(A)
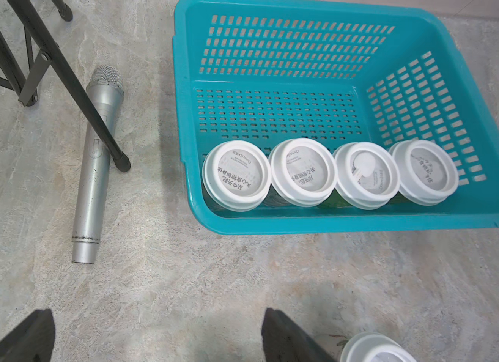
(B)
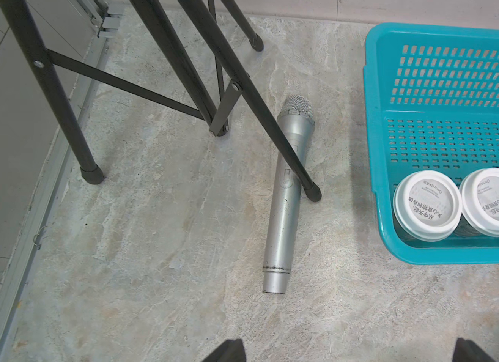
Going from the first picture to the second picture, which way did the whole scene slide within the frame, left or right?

right

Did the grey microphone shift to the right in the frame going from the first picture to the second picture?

yes

